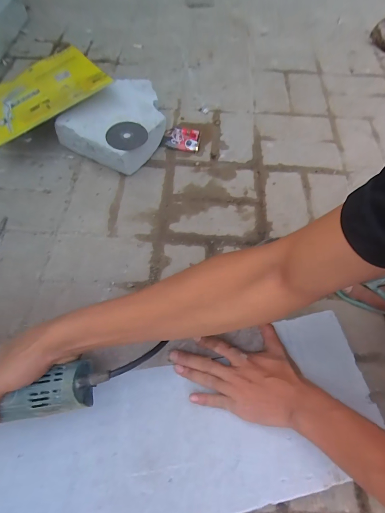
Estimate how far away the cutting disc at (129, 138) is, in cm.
61.1
